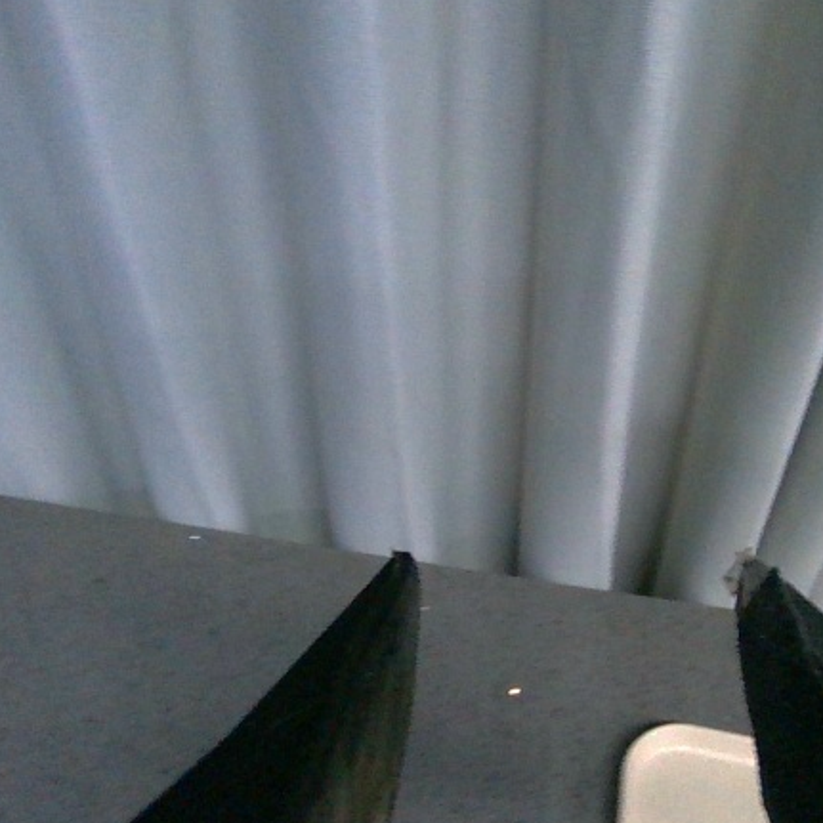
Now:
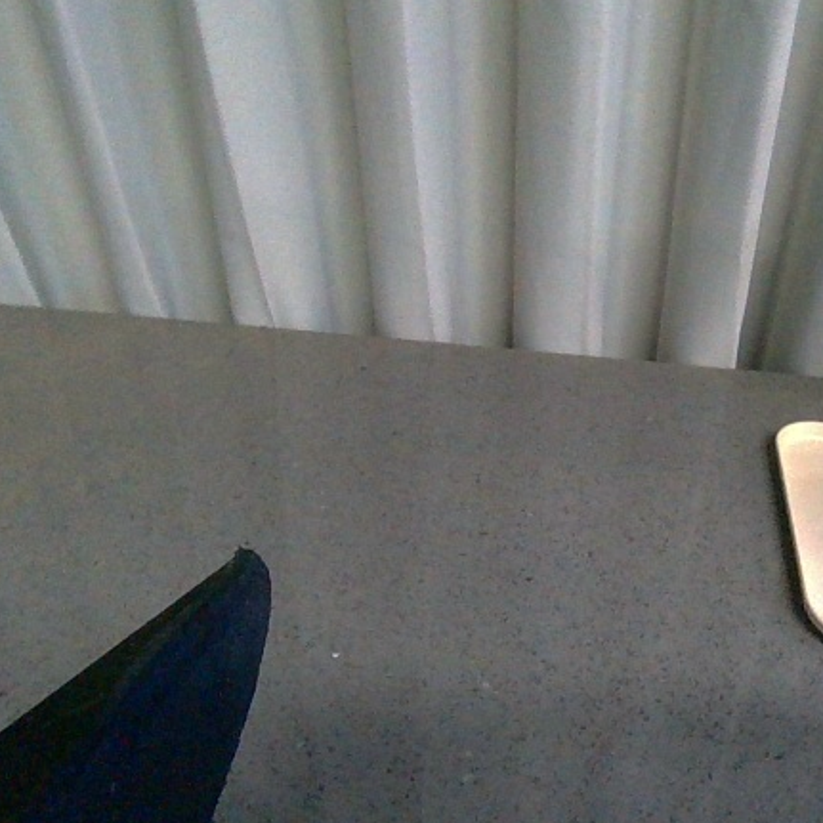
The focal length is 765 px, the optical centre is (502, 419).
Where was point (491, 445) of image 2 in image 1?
hidden
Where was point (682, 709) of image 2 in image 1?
out of view
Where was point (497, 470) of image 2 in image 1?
hidden
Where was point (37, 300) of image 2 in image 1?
out of view
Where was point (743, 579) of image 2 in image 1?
out of view
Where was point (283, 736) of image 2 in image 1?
out of view
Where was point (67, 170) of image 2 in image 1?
out of view
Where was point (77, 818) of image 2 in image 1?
on the gripper
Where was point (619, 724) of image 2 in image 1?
out of view
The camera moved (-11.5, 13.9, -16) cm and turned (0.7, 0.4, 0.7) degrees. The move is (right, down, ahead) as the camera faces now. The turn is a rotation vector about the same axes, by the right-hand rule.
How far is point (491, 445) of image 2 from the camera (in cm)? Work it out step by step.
Match in image 1: hidden, so can't triangulate
Depth ≈ 56.6 cm
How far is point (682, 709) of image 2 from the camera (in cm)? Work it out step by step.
Match in image 1: out of view, so can't triangulate
Depth ≈ 36.6 cm
